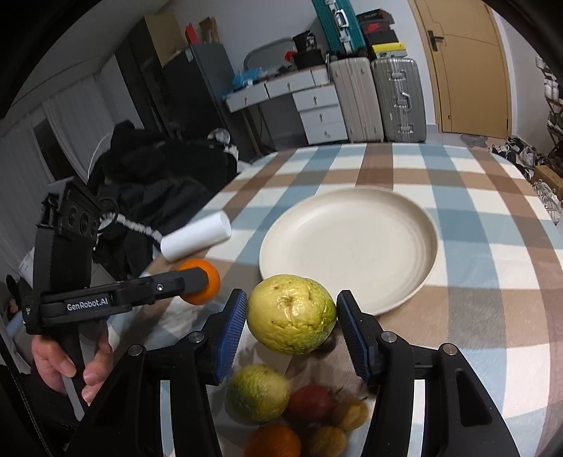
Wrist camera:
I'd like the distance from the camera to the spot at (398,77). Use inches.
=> Roughly 49.4 inches from the viewpoint.
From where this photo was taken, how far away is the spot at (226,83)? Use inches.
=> Approximately 83.0 inches.
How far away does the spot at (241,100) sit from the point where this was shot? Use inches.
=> Roughly 78.9 inches.
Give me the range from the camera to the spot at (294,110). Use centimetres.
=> It's about 239.8 centimetres away.
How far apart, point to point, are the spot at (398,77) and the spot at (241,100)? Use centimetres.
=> Roughly 166.5 centimetres.
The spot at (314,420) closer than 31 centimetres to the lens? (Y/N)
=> Y.
